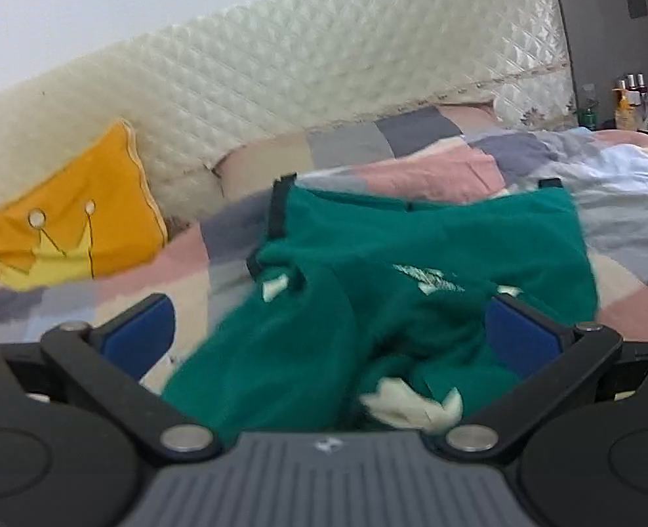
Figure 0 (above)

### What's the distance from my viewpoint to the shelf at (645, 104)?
The camera's distance to the shelf at (645, 104) comes out to 1158 millimetres.

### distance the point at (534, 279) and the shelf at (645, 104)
Between the point at (534, 279) and the shelf at (645, 104), the distance is 1053 millimetres.

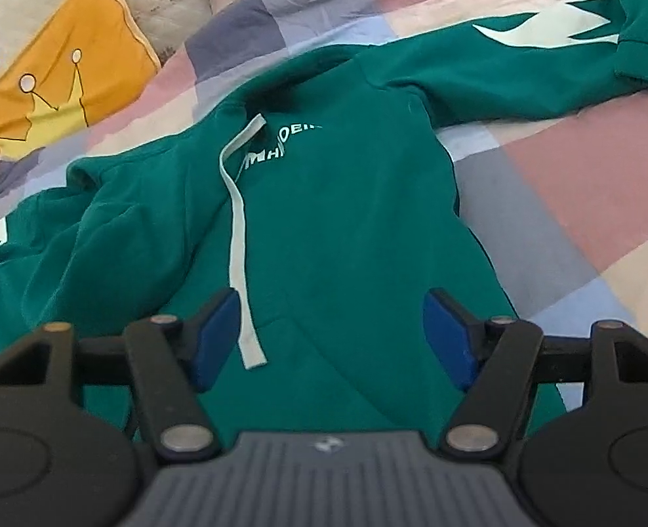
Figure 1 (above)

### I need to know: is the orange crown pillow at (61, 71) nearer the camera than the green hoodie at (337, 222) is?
no

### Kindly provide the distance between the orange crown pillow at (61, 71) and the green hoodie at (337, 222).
The vector from the orange crown pillow at (61, 71) to the green hoodie at (337, 222) has a length of 877 millimetres.

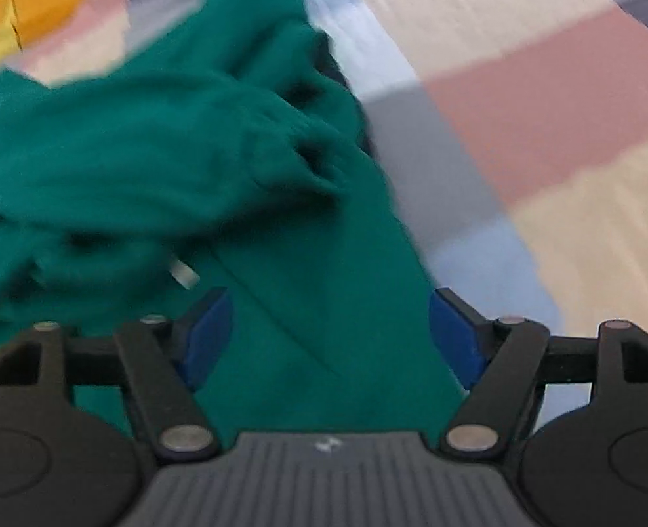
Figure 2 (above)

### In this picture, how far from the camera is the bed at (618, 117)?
From where the picture was taken, the bed at (618, 117) is about 308 millimetres away.

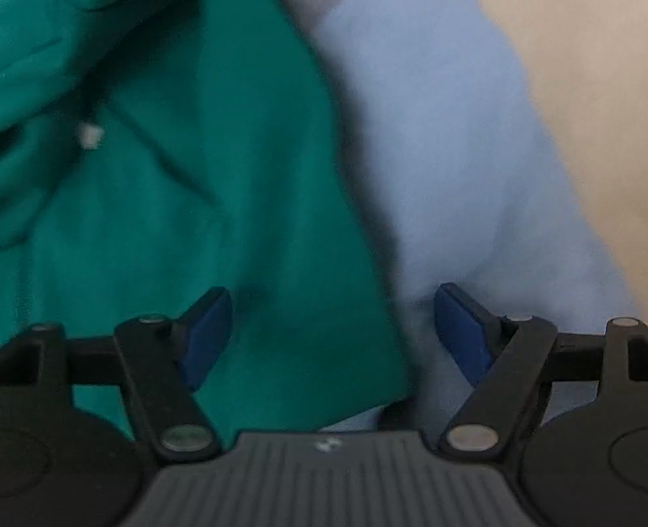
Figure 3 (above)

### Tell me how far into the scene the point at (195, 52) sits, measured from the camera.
The camera depth at the point at (195, 52) is 211 millimetres.

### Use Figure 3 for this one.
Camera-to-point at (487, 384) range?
The camera's distance to the point at (487, 384) comes out to 72 millimetres.

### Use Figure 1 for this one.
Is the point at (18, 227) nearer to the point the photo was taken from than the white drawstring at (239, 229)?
no

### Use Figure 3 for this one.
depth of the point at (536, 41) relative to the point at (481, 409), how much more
The range offset of the point at (536, 41) beyond the point at (481, 409) is 71 millimetres.

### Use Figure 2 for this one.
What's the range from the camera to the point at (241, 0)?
The depth of the point at (241, 0) is 392 millimetres.

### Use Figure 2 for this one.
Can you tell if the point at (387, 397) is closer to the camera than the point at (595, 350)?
no

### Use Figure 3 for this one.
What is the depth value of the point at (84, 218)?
The camera sees the point at (84, 218) at a depth of 261 millimetres.

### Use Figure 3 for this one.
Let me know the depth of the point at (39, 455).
The picture puts the point at (39, 455) at a depth of 51 millimetres.

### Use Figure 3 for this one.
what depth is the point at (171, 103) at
The point at (171, 103) appears at a camera distance of 220 millimetres.

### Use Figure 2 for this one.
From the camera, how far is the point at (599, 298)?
Seen from the camera, the point at (599, 298) lies at a depth of 244 millimetres.

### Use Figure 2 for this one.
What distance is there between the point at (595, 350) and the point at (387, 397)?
The point at (595, 350) and the point at (387, 397) sit about 169 millimetres from each other.

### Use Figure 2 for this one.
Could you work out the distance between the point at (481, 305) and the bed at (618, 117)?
The direct distance between the point at (481, 305) and the bed at (618, 117) works out to 192 millimetres.

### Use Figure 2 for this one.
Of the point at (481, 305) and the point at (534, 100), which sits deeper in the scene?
Out of the point at (481, 305) and the point at (534, 100), the one further from the camera is the point at (534, 100).

